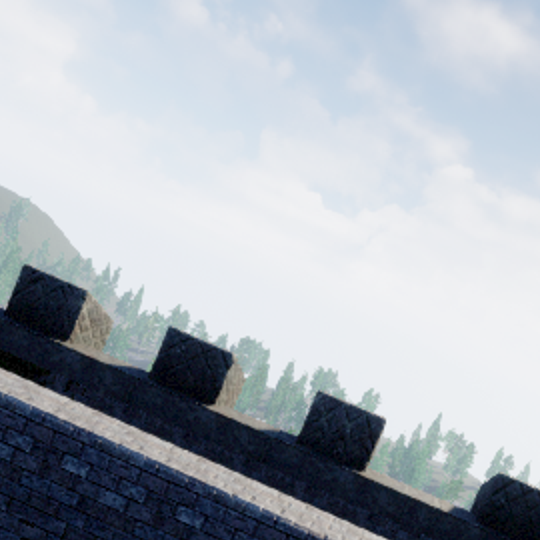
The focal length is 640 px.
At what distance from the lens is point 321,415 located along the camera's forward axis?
11.3 metres

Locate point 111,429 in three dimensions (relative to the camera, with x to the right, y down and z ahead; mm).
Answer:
(-1920, 2022, 8120)

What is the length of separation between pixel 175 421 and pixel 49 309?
10.6 feet

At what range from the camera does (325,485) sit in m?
10.8

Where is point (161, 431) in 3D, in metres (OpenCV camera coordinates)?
(-1.91, 2.96, 11.64)

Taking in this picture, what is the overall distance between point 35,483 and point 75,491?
0.49 m

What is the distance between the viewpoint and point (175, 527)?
728 cm

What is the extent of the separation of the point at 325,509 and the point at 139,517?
4366 millimetres

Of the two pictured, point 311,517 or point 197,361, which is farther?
point 197,361

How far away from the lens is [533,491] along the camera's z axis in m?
10.2

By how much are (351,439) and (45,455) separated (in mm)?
5327

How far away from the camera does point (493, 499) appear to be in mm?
10354

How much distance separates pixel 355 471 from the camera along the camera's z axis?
1083 cm

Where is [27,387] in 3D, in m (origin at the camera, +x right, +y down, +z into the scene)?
(-3.03, 1.58, 8.65)

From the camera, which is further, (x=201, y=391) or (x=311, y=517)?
(x=201, y=391)

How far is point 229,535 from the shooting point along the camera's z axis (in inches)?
280

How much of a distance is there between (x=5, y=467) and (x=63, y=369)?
4.43 meters

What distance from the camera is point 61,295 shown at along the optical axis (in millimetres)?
12777

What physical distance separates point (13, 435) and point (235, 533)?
9.40 ft

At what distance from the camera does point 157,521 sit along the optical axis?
24.1 ft
